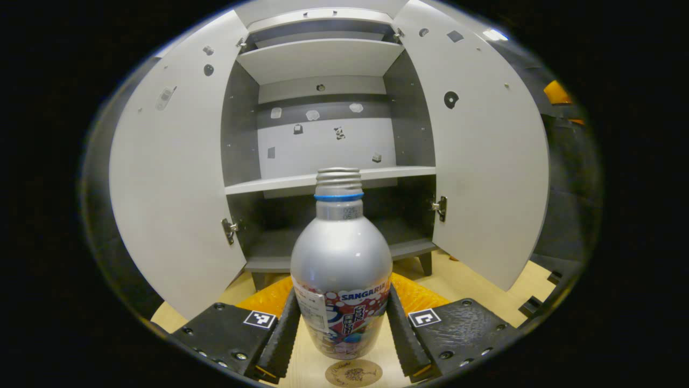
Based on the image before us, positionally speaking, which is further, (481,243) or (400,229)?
(400,229)

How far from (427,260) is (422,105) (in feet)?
1.397

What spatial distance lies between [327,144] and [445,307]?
56.5 cm

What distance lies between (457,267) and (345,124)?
62.0 cm

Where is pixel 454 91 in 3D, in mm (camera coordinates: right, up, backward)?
(197, 213, -204)

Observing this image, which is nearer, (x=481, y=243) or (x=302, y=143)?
(x=481, y=243)

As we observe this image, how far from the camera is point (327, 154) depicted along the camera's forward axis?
0.555m

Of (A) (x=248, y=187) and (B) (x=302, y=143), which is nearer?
(A) (x=248, y=187)

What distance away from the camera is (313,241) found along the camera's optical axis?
3.49 inches

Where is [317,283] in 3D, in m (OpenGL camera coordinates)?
(-0.013, -0.050, -0.077)

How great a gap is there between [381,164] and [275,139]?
38.0 cm

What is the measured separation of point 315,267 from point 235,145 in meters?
0.418

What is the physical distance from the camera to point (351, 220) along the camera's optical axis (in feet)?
0.309

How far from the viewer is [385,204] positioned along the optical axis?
1.847ft

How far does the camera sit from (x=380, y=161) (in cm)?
58.3

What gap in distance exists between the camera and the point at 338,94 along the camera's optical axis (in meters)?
0.510

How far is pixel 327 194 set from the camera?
0.302ft

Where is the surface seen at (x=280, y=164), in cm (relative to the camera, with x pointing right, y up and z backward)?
(-21.6, 12.3, -54.2)

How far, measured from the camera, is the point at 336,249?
83 mm

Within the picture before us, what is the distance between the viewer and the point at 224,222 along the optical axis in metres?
0.261

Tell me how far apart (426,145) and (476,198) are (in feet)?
0.666

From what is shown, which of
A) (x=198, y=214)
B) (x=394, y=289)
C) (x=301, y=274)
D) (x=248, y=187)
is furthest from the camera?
(x=248, y=187)

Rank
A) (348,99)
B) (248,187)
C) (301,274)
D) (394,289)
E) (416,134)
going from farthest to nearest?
(348,99) > (416,134) > (248,187) > (394,289) > (301,274)
